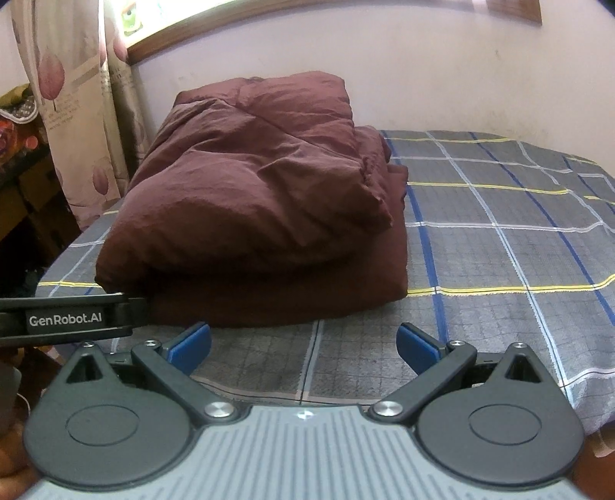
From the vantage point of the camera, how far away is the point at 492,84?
45.4 cm

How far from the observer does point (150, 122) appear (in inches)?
28.31

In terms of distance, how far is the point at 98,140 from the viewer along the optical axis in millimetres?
619

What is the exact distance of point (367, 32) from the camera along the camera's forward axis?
1.537 ft

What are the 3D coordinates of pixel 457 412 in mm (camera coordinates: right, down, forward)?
(32, 32, 51)

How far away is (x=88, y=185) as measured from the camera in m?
0.70

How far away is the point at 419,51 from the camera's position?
46.6cm

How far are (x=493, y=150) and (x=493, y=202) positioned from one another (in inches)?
8.94

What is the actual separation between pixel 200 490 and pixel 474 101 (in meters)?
0.73

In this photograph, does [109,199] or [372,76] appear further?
[109,199]

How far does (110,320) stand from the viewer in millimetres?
182

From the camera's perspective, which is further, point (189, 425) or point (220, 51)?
point (220, 51)

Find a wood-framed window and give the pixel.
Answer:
(256, 5)

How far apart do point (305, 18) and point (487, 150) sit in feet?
1.59

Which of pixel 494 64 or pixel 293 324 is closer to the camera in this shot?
pixel 293 324

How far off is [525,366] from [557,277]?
23.9cm

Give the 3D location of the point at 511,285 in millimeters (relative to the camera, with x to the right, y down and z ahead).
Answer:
(187, 20, 222)

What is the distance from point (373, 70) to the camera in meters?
0.53
